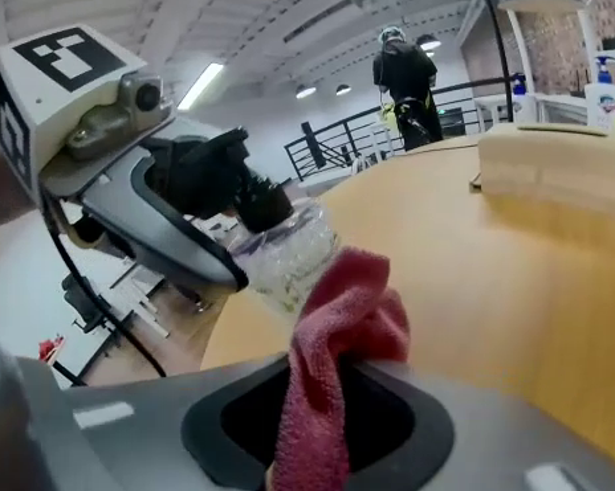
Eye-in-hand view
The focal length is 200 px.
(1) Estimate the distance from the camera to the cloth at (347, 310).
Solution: 9.1 centimetres
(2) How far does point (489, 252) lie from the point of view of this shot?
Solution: 16.0 centimetres
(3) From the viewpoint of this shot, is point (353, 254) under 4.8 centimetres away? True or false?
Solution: False
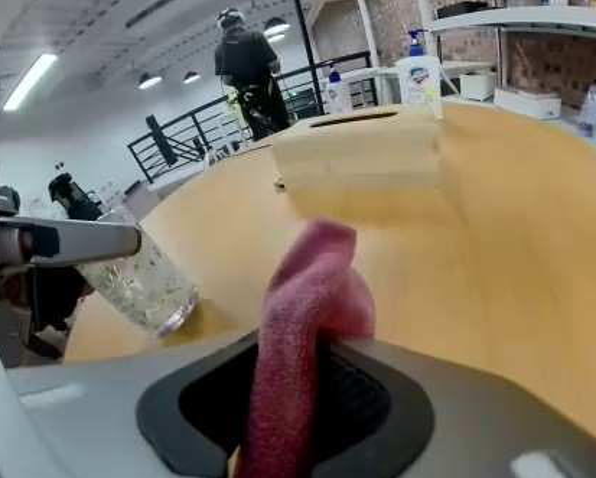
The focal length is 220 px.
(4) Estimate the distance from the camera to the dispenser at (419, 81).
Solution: 36.0 centimetres
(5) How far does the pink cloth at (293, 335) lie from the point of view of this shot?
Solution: 8.6 centimetres
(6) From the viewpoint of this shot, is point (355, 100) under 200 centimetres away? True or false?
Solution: False
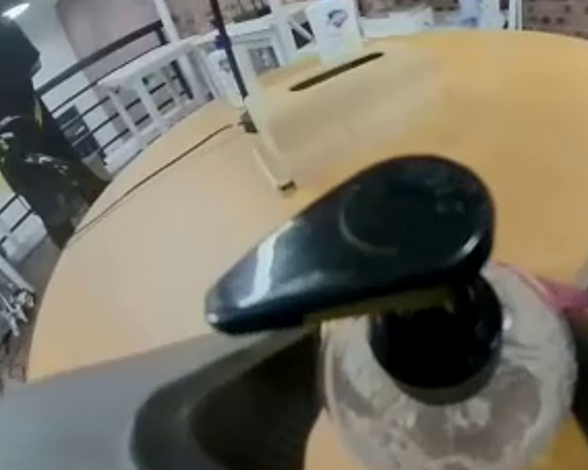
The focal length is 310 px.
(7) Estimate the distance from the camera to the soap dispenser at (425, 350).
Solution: 9.2 centimetres
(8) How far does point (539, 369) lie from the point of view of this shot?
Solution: 8.3 centimetres
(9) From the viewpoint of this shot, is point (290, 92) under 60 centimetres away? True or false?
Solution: True
